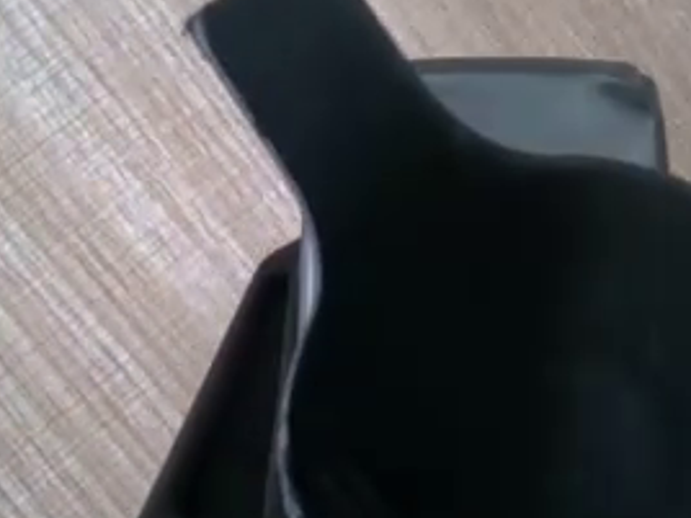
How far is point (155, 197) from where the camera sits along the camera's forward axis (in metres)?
0.190

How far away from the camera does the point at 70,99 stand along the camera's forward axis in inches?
7.48

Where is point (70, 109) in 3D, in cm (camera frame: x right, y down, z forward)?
(-6.0, -3.3, 19.0)

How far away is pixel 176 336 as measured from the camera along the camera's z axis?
186 millimetres

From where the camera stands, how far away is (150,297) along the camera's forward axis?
18.6 cm

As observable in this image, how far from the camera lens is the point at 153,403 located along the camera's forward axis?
0.184m

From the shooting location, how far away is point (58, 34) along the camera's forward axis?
0.628 feet

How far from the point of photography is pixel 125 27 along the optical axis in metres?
0.194

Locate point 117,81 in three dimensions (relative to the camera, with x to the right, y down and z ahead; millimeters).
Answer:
(-51, -40, 192)

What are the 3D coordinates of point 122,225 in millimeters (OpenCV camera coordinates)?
(-49, -7, 188)

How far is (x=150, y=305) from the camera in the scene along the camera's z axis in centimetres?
18.6

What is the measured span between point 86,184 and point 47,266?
0.066ft

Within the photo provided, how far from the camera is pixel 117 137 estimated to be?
19.0 centimetres
